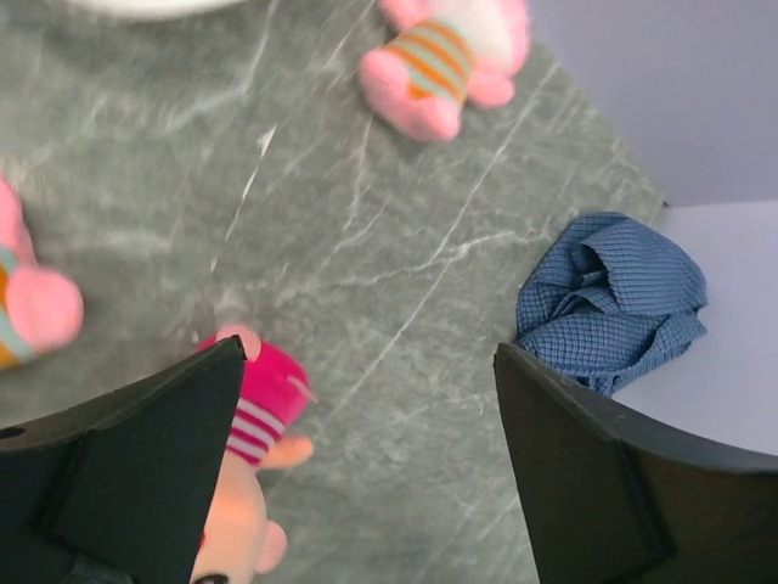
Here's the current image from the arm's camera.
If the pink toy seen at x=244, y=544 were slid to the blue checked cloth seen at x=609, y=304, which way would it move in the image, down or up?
up
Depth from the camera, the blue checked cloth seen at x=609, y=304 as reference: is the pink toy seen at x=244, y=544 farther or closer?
closer
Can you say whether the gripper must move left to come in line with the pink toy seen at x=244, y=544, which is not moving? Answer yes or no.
yes
